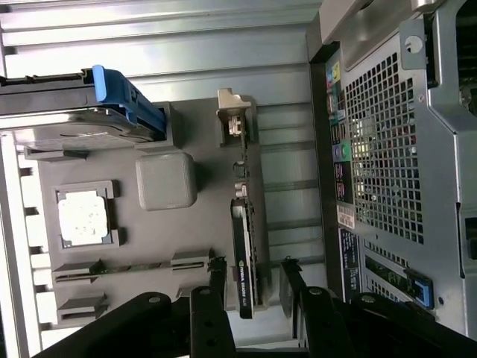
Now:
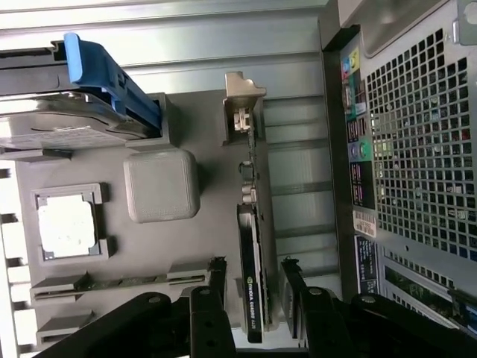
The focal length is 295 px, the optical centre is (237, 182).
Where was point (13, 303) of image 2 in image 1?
[35, 286]
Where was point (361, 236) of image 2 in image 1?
[344, 229]
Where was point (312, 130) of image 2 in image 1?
[301, 134]
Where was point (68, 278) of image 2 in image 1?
[84, 264]
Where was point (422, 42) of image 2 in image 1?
[384, 62]
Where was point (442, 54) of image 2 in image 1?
[396, 73]
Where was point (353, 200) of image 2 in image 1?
[337, 196]
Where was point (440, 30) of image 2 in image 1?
[395, 53]
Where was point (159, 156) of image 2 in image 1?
[163, 157]
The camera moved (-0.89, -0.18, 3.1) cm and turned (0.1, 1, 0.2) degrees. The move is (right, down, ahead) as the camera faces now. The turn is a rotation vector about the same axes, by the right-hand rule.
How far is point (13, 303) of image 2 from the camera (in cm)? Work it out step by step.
Match in image 1: (35, 286)
Lens distortion: small
Corrected for the turn = (35, 286) rotated by (-0.1, -1, -0.2) degrees = (28, 289)
Shift in x = 28 - 13 = 15 px
Pixels from centre = 28 - 237 = -209 px
Depth = (focal length * move right - pixels from centre * move ahead) / shift = (295 * (-0.89) - (-209) * 3.1) / 15 = (-262.55 - (-647.9)) / 15 = 385.35 / 15 = 25.7 cm
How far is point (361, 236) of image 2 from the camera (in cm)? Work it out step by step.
Match in image 1: (344, 229)
Lens distortion: small
Corrected for the turn = (344, 229) rotated by (-0.1, -1, -0.2) degrees = (338, 229)
Shift in x = 338 - 361 = -23 px
Pixels from centre = 338 - 237 = 101 px
Depth = (focal length * move right - pixels from centre * move ahead) / shift = (295 * (-0.89) - 101 * 3.1) / (-23) = (-262.55 - 313.1) / (-23) = -575.65 / (-23) = 25.0 cm
